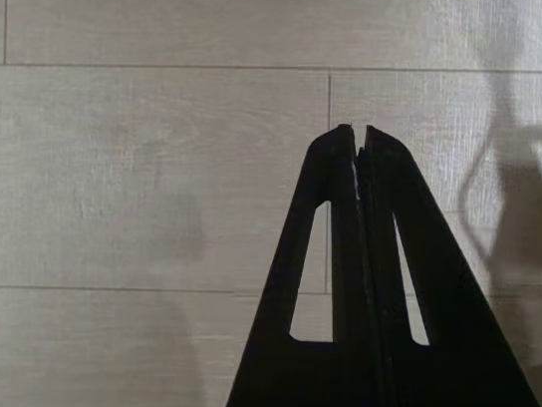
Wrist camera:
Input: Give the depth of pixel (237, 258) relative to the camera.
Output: ~580 millimetres
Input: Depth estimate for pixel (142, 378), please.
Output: ~592 millimetres
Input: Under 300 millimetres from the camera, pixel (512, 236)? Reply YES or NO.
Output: NO
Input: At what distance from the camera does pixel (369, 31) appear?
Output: ~560 millimetres
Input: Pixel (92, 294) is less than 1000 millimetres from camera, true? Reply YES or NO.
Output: YES
